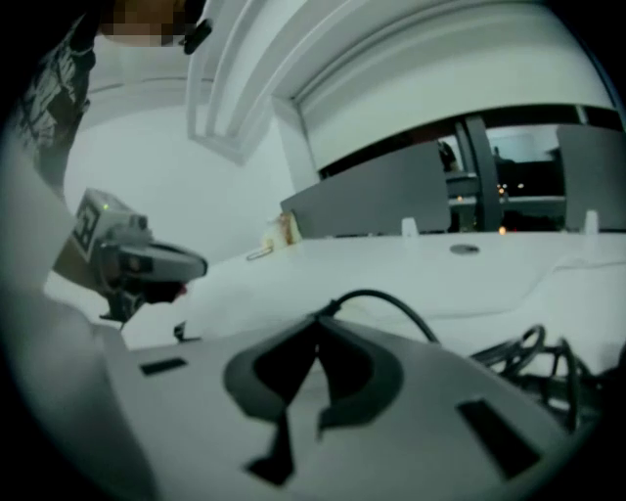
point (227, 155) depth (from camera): 1244 millimetres
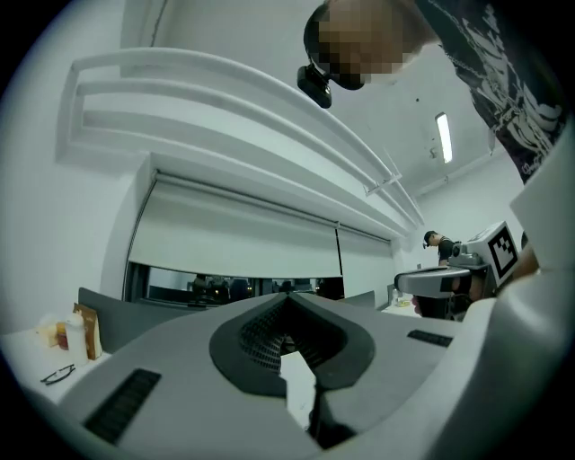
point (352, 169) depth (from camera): 1026 millimetres
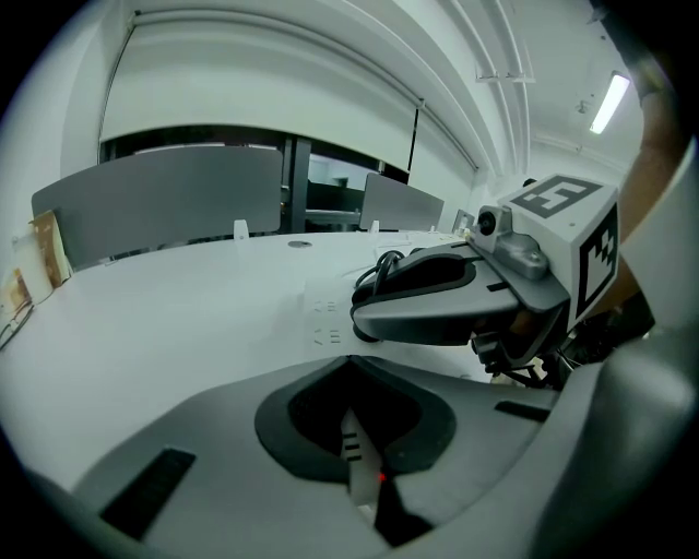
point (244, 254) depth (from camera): 339 millimetres
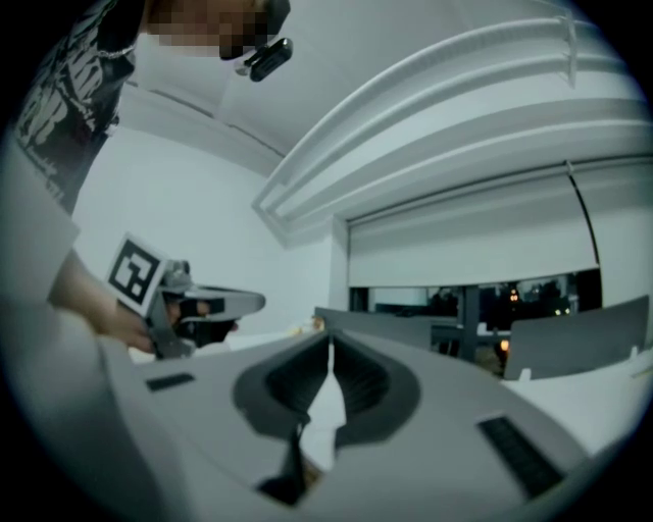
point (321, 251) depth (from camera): 1334 millimetres
